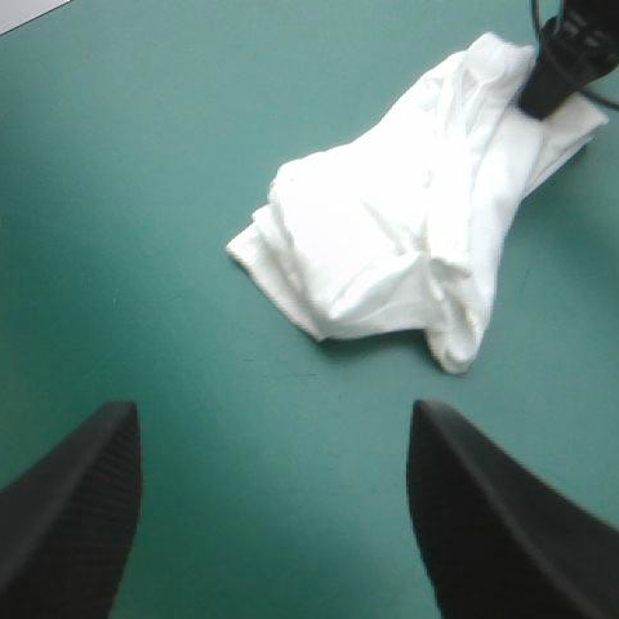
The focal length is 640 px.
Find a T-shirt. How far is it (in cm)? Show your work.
Position in the image: (393, 244)
Edges: (326, 338), (525, 45)
Span in pixels = sqrt((525 - 326)^2 + (338 - 45)^2) = 354 px
Physical span: about 26.8 cm
Distance = focal length * physical span / span in pixels = 640 * 26.8 / 354 = 48.5 cm
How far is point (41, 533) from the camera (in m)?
0.074
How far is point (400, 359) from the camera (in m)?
0.444
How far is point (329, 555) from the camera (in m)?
0.398
